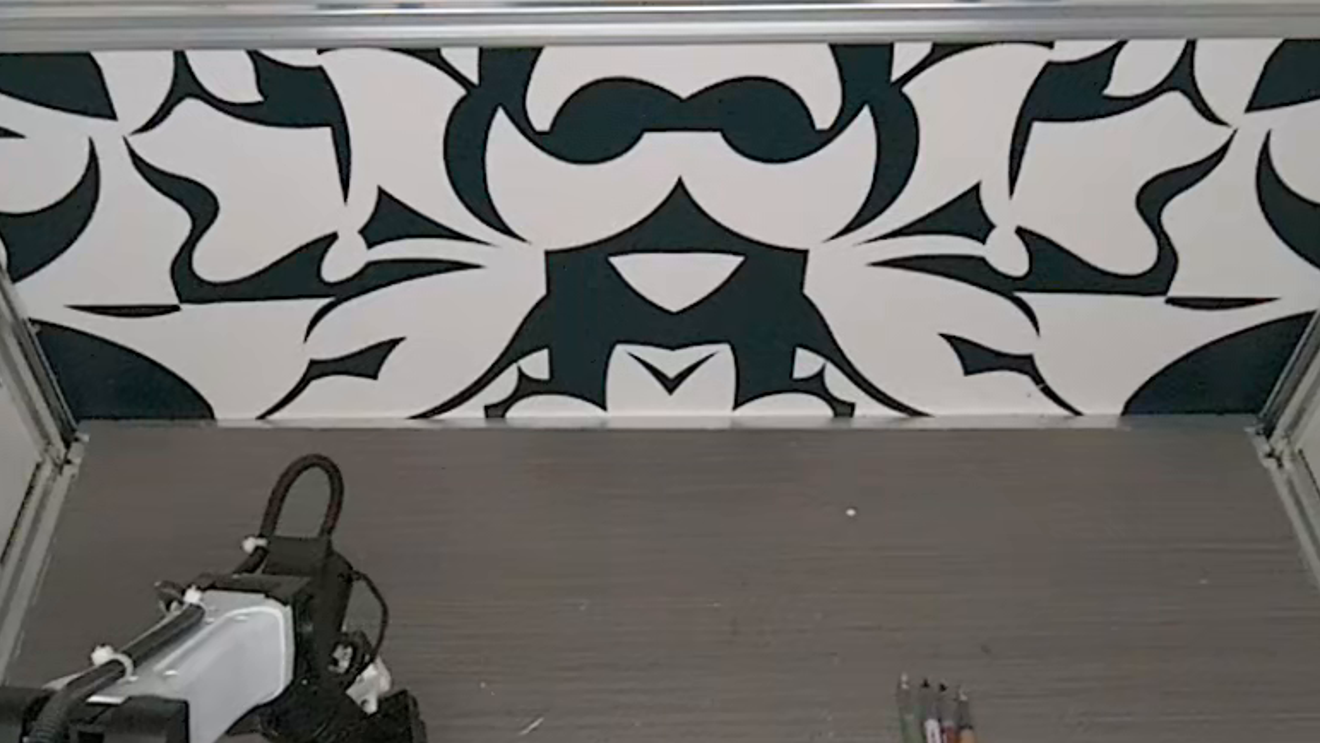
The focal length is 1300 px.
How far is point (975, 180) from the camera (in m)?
1.09
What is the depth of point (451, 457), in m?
1.25
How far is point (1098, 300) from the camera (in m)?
1.17
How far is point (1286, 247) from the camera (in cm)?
113.1
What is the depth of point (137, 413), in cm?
125.5
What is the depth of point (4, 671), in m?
1.08
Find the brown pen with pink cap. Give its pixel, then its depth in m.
(954, 730), 1.015 m
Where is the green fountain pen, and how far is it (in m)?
(911, 726), 1.018 m
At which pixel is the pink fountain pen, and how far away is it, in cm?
(932, 731), 101.0 cm
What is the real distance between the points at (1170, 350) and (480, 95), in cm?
67.7
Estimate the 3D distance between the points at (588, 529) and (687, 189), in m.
0.33
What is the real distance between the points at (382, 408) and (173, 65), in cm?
36.7
